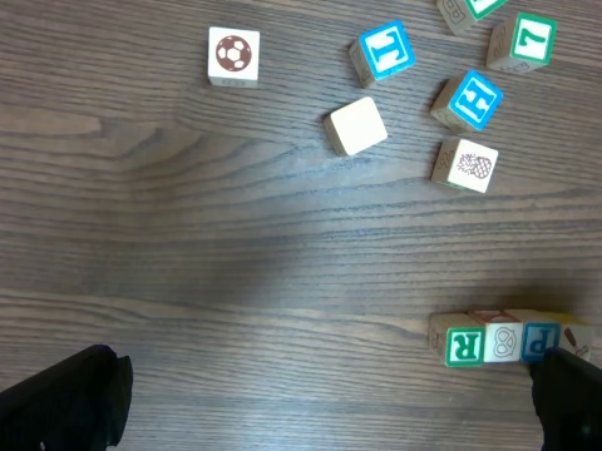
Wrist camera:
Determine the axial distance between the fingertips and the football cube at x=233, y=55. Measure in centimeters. Roughly 19.8 centimeters.
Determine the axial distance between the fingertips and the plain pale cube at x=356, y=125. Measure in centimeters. Roughly 19.5 centimeters.
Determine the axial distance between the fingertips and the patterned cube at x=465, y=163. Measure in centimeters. Roughly 19.9 centimeters.
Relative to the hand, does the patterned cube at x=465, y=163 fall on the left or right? Right, as far as I can tell.
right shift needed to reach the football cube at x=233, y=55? no
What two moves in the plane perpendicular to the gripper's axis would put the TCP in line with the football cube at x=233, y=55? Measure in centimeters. Go 5.1 centimeters left and 5.7 centimeters up.
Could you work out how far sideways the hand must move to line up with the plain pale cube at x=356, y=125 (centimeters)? Just about 2.6 centimeters right.
